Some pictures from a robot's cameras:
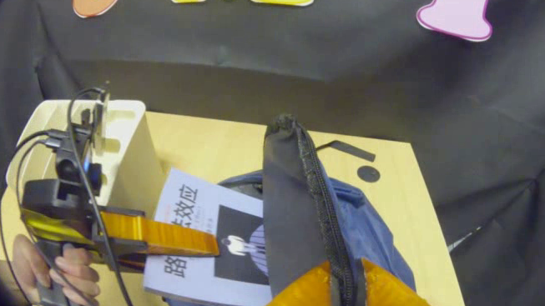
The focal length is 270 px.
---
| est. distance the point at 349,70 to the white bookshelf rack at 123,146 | 48.8 cm. |
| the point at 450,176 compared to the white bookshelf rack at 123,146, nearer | The white bookshelf rack at 123,146. |
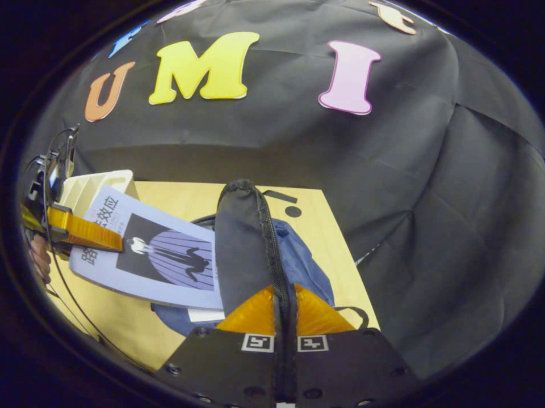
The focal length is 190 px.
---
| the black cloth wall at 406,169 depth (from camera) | 58.3 cm. |
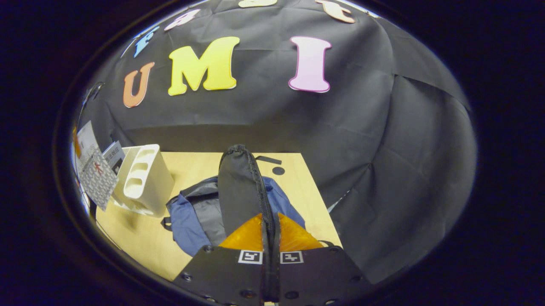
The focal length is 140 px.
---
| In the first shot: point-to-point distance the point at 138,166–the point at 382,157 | 57.2 cm. |
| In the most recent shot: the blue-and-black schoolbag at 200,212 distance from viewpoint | 38.3 cm. |
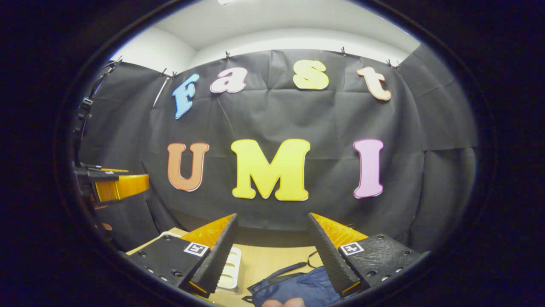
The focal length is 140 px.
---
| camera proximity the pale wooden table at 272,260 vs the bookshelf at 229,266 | The bookshelf. |
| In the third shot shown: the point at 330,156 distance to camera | 69.8 cm. |
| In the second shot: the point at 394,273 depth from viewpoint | 72.7 cm. |
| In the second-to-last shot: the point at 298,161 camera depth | 70.7 cm. |
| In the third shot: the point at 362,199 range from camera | 72.6 cm. |
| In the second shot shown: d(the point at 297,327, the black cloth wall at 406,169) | 75.4 cm. |
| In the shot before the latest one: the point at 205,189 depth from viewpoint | 44.5 cm. |
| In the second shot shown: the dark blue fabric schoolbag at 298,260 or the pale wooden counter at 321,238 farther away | The pale wooden counter. |
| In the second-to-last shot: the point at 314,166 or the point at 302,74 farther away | The point at 314,166. |
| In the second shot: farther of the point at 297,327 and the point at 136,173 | The point at 136,173. |
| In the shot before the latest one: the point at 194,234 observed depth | 31.6 cm. |
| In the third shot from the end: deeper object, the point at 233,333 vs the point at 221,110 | The point at 221,110. |
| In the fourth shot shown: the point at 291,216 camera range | 58.7 cm. |
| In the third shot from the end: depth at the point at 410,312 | 55.8 cm. |
